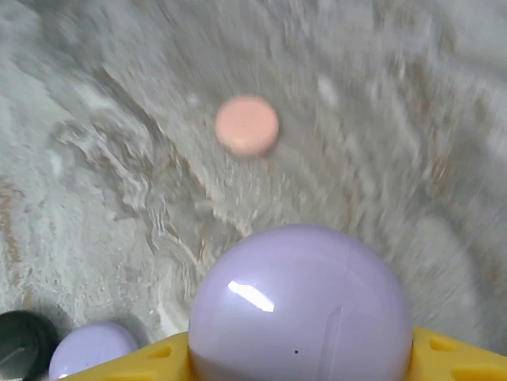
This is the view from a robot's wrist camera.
1. Suppose the arm on whichever side of the frame is closer handles the black disc seen at (15, 347). Is that the right-side arm?
no
2. If objects are stored in an array ordered by image column, with index 0 at the left, which gets the last index: the blurred pink disc seen at (247, 125) or the black disc seen at (15, 347)?
the blurred pink disc
3. If fog creeps into the image from the top edge, which of the black disc seen at (15, 347) or the blurred pink disc seen at (247, 125) is swallowed first?
the blurred pink disc
